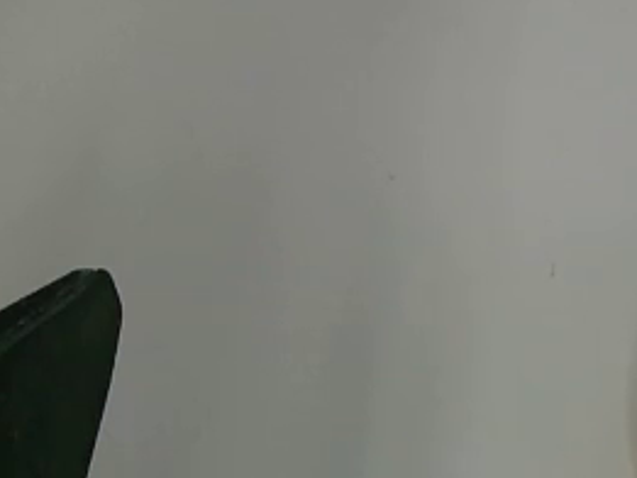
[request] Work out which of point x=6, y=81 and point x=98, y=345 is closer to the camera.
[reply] point x=98, y=345
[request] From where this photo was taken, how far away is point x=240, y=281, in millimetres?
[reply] 417 mm
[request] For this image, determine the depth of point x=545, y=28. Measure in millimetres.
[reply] 483 mm
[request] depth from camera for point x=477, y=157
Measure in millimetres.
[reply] 451 mm
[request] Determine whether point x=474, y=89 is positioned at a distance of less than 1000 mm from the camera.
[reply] yes
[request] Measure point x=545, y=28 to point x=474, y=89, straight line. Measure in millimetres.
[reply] 57 mm
